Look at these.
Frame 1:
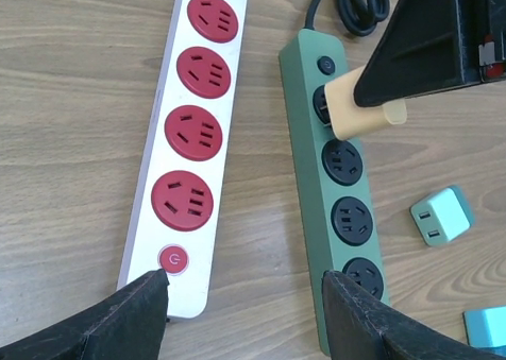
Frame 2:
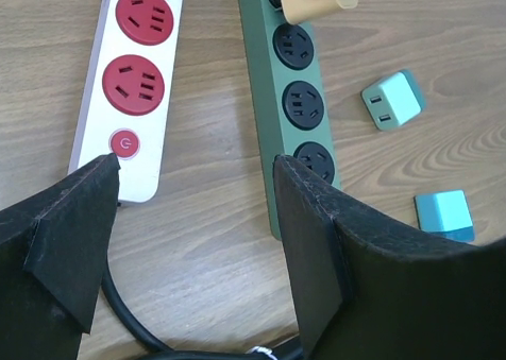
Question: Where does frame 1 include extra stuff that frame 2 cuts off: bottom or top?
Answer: top

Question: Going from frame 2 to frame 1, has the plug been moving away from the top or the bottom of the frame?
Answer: the top

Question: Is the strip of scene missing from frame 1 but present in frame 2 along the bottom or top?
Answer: bottom

